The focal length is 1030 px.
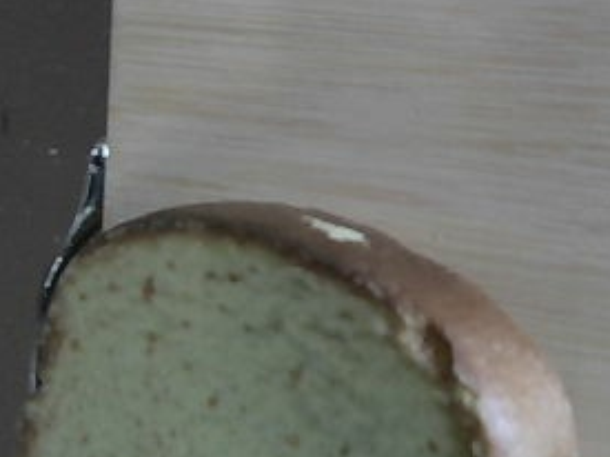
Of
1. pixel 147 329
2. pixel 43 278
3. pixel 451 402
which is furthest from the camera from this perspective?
pixel 43 278

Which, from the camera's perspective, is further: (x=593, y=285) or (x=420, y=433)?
(x=593, y=285)

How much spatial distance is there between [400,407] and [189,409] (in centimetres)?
3.7

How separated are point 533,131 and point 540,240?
20 mm

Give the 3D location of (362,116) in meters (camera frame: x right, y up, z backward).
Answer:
(0.011, 0.022, -0.196)

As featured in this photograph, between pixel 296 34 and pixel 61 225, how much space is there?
79 mm

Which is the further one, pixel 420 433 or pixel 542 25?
pixel 542 25

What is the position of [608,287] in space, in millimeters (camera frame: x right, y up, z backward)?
(55, -11, -183)

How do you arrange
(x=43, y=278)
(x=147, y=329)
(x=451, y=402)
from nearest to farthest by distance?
(x=451, y=402)
(x=147, y=329)
(x=43, y=278)

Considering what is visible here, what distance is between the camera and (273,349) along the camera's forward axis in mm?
165

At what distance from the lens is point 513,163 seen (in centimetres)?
18.6

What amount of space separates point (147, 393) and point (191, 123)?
0.06m

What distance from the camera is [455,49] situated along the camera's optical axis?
0.19 metres

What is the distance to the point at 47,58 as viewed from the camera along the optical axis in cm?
23.9

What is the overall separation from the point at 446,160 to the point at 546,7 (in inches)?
1.32

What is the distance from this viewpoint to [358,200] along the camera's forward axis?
7.83 inches

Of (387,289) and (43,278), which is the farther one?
(43,278)

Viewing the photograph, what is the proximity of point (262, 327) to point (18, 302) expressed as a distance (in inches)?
4.12

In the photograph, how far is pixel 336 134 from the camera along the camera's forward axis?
0.652 feet

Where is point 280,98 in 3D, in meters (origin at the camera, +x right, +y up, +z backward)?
(-0.005, 0.026, -0.202)

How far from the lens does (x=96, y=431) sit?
0.606 feet

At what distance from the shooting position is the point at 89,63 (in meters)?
0.23

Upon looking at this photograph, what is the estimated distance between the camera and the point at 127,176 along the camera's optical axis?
0.22m
